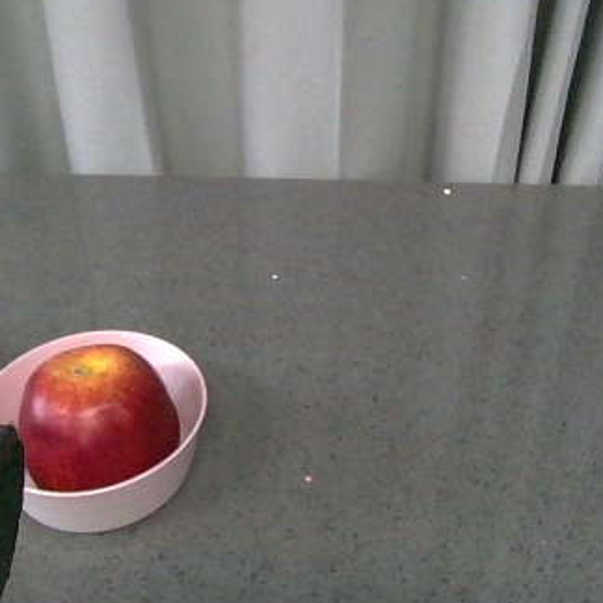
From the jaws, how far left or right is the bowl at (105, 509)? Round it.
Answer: Best guess: 9 cm left.
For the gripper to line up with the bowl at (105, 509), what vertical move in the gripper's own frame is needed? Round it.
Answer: Target offset 20 cm down.
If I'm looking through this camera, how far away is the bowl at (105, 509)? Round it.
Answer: 35 cm.
